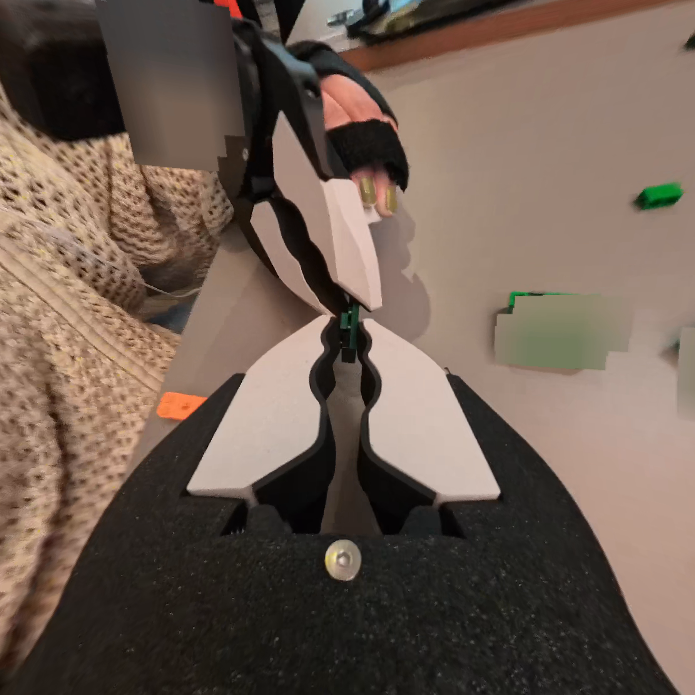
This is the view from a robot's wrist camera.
> distance from camera to pixel [56, 200]?
[A] 197 mm [B] 403 mm
A
> How far is pixel [79, 433] from me, looking through this camera?
[A] 90 mm [B] 20 mm [C] 194 mm [D] 42 mm
C
> In terms of distance to the camera, which is greater: pixel [567, 133] or pixel [459, 5]?
[A] pixel [459, 5] [B] pixel [567, 133]
A
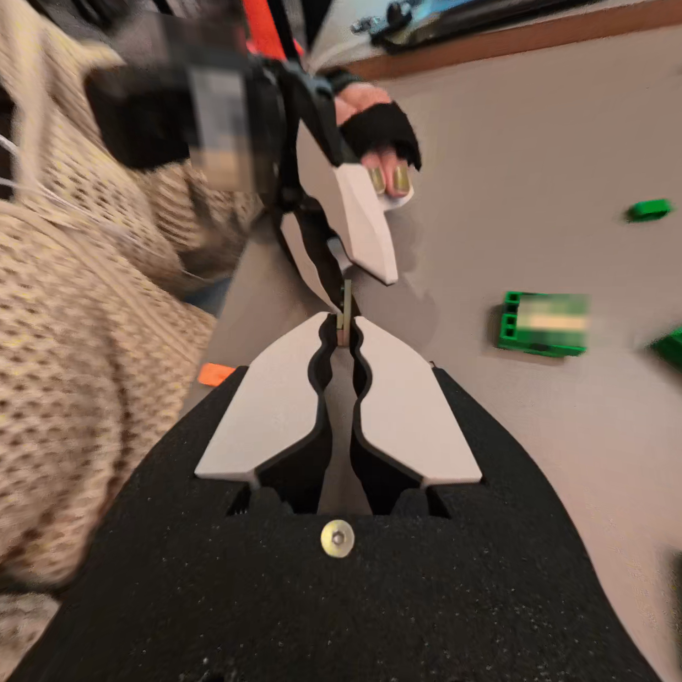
> distance from camera to pixel [455, 60]?
[A] 138 mm [B] 304 mm [C] 205 mm
B
> How far is pixel [264, 442] from me, looking through this camera?
[A] 70 mm [B] 28 mm [C] 45 mm
A
> In terms of distance to the camera, which is greater: pixel [237, 272] or pixel [212, 490]?
[A] pixel [237, 272] [B] pixel [212, 490]
A
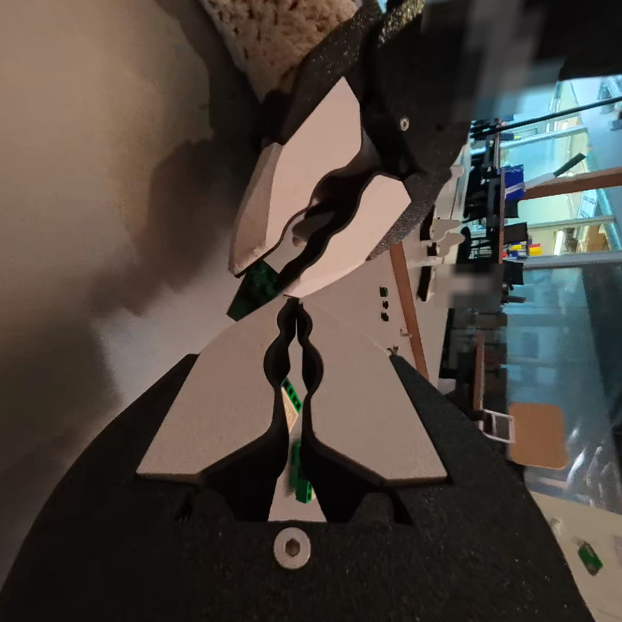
> distance from camera to pixel [341, 282]?
[A] 483 mm [B] 323 mm
B
> How far is pixel [84, 181] from me, looking through this camera?
[A] 488 mm [B] 59 mm [C] 119 mm [D] 241 mm
C
> In terms of distance to the camera, which is greater: pixel [545, 424] or pixel [211, 270]?
[A] pixel [211, 270] [B] pixel [545, 424]
B
